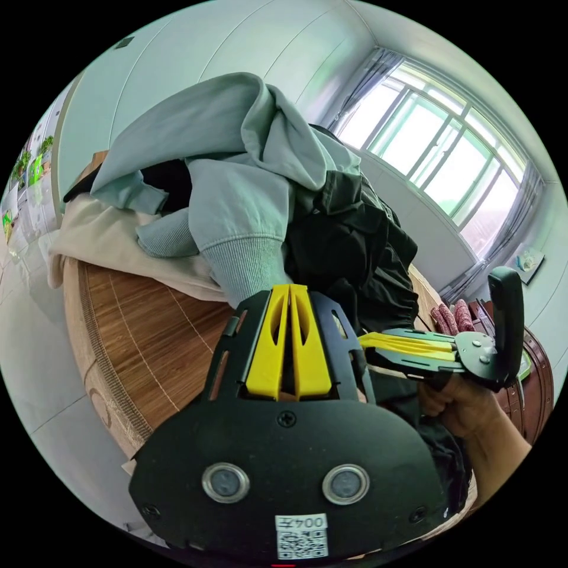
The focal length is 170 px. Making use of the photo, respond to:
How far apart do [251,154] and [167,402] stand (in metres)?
0.32

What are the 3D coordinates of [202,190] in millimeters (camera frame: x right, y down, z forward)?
(-101, -120, 167)

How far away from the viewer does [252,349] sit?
75 mm

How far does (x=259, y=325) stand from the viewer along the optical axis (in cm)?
8.7

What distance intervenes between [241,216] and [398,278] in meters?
0.47

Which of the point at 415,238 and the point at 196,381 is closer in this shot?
the point at 196,381

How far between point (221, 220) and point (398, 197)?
7.726 feet

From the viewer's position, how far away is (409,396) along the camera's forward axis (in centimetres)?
25.9

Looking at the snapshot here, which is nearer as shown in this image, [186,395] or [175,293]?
[186,395]

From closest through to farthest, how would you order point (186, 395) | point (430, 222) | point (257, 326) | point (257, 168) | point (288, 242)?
1. point (257, 326)
2. point (186, 395)
3. point (257, 168)
4. point (288, 242)
5. point (430, 222)

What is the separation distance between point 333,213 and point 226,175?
0.17m

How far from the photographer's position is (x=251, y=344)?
77 millimetres

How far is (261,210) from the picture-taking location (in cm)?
17.8

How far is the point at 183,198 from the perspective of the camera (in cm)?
26.3

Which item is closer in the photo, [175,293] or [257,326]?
[257,326]

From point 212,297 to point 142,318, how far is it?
0.10 metres

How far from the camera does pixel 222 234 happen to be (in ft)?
0.52

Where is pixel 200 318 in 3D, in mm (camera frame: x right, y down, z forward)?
(-114, 38, 204)

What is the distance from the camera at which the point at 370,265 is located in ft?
1.12

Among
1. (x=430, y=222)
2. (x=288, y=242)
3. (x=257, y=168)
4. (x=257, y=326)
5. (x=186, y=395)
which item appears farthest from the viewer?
(x=430, y=222)

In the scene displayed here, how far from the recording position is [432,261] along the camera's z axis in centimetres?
166.3

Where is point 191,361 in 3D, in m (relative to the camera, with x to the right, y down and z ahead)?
(-0.110, 0.083, 0.165)

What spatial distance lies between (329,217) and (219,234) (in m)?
0.20
